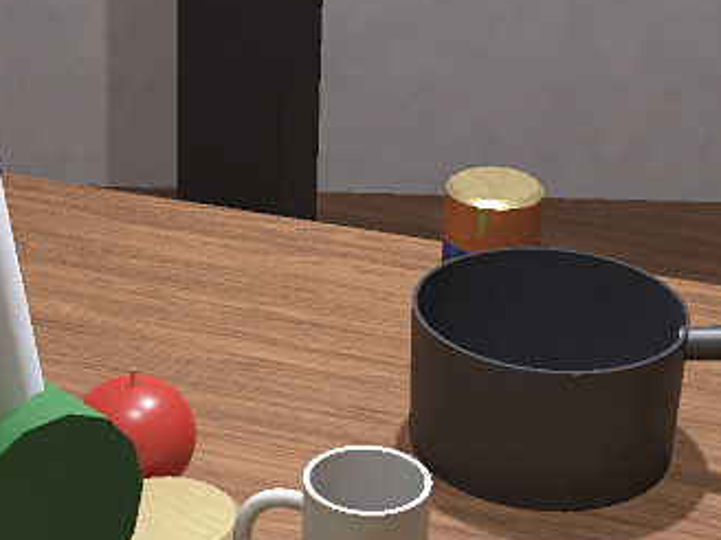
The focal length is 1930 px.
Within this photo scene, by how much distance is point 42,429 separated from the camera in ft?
2.71

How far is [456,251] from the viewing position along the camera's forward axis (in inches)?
51.09

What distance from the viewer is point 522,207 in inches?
50.22

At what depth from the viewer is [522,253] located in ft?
4.18

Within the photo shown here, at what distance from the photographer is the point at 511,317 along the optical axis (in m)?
1.29

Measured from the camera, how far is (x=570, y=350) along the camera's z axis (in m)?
1.30
